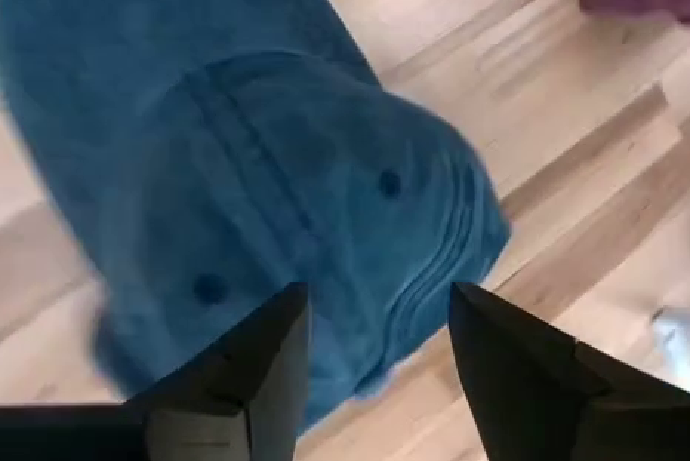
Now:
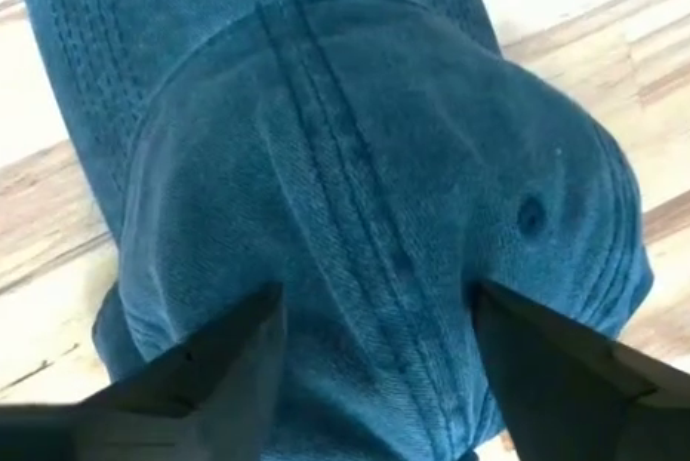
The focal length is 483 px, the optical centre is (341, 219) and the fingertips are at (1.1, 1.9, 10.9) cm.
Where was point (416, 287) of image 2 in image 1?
[316, 237]
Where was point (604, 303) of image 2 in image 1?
[459, 239]
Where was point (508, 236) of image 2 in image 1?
[375, 197]
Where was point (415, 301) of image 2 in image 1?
[317, 247]
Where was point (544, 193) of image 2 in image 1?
[398, 167]
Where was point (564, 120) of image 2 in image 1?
[413, 121]
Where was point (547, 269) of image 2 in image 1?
[410, 217]
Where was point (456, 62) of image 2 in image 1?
[329, 94]
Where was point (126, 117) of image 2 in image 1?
[93, 172]
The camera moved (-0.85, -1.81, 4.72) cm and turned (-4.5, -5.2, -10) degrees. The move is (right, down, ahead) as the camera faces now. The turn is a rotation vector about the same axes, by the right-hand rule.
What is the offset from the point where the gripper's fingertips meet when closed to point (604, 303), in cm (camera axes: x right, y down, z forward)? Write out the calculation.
Same point in image 1: (459, 239)
Lens distortion: small
With the camera's turn undone = (459, 239) rotated by (4.5, 5.2, 10) degrees = (504, 226)
Disparity in x = 504 - 604 = -100 px
Pixels from centre = 504 - 341 = 163 px
Depth = (focal length * move right - pixels from centre * move ahead) / disparity = (483 * (-0.85) - 163 * 4.72) / (-100) = (-410.55 - 769.36) / (-100) = -1179.91 / (-100) = 11.8 cm
Right of the camera = (x - centre x) * depth / focal length = (604 - 341) * 11.8 / 483 = 6.4 cm
Down from the camera = (y - centre y) * depth / focal length = (303 - 219) * 11.8 / 483 = 2.1 cm
From the fingertips = (right, down, depth) - fingertips = (6.4, 2.1, 11.8) - (1.1, 1.9, 10.9) = (5.3, 0.2, 0.9) cm
Between the fingers? no
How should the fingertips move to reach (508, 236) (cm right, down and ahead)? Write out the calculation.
Same point in image 1: (375, 197)
Lens distortion: small
With the camera's turn undone = (375, 197) rotated by (4.5, 5.2, 10) degrees = (426, 169)
Disparity in x = 426 - 508 = -82 px
Pixels from centre = 426 - 341 = 85 px
Depth = (focal length * move right - pixels from centre * move ahead) / disparity = (483 * (-0.85) - 85 * 4.72) / (-82) = (-410.55 - 401.2) / (-82) = -811.75 / (-82) = 9.9 cm
Right of the camera = (x - centre x) * depth / focal length = (508 - 341) * 9.9 / 483 = 3.4 cm
Down from the camera = (y - centre y) * depth / focal length = (236 - 219) * 9.9 / 483 = 0.3 cm
From the fingertips = (right, down, depth) - fingertips = (3.4, 0.3, 9.9) - (1.1, 1.9, 10.9) = (2.3, -1.6, -1.0) cm
Between the fingers? maybe
